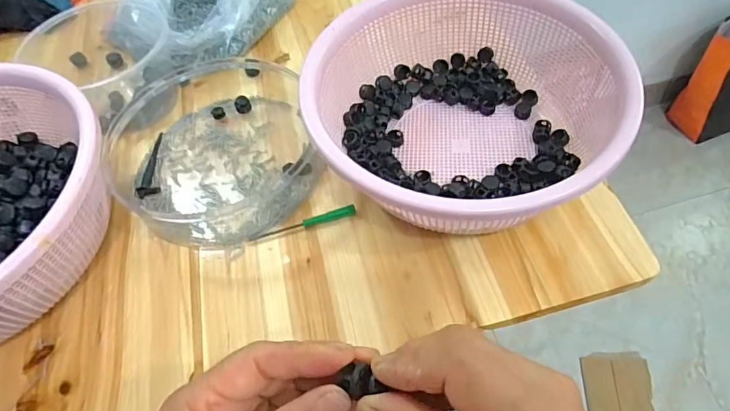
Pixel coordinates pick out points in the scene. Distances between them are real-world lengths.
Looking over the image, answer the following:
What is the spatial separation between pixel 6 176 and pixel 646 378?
119.4 centimetres

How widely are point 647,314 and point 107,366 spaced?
115.2 centimetres

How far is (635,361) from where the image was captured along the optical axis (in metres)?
1.07

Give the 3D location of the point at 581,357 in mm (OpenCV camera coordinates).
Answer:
(508, 357, 1101)

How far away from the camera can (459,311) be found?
391 mm

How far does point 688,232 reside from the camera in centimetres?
126.0

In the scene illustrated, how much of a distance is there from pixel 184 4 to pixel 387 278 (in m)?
0.48

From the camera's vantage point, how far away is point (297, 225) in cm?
45.7

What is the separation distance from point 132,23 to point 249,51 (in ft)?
0.43

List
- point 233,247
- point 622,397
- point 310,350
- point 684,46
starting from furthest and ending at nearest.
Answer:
point 684,46, point 622,397, point 233,247, point 310,350

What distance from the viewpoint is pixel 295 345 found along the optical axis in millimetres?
233

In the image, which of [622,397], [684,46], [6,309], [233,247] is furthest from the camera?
[684,46]

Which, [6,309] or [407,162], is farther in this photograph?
[407,162]

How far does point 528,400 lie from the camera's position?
7.12 inches

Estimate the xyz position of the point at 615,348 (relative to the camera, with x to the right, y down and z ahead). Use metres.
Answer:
(0.593, 0.336, 1.101)

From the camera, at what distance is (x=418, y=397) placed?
211 millimetres

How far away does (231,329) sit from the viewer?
41.0 centimetres

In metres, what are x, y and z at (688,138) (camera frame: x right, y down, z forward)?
(0.965, -0.200, 1.360)

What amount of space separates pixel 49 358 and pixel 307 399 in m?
0.31

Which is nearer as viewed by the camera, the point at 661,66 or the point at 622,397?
the point at 622,397

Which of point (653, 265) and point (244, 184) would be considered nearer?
point (653, 265)

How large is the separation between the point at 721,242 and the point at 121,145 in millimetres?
1374

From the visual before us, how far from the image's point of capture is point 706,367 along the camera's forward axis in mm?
1056
